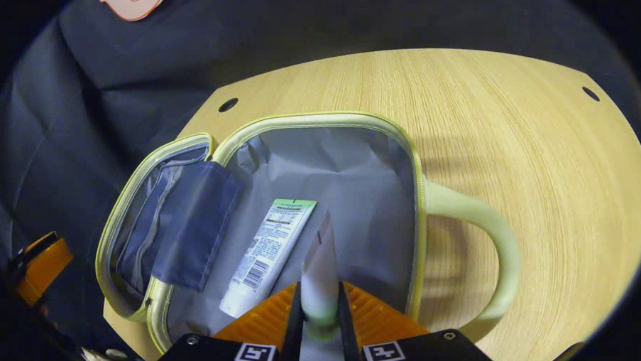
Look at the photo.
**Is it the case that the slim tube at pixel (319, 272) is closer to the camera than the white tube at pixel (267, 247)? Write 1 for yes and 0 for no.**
1

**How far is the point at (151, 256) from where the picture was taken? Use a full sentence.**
The distance between the lens and the point at (151, 256) is 23.9 cm.

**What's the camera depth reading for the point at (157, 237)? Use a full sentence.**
The distance from the camera to the point at (157, 237) comes out to 25.8 cm.

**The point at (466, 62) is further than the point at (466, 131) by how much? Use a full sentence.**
The point at (466, 62) is more remote from the camera than the point at (466, 131) by 7.2 cm.

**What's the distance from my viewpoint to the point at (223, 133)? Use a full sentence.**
The point at (223, 133) is at a depth of 39.9 cm.

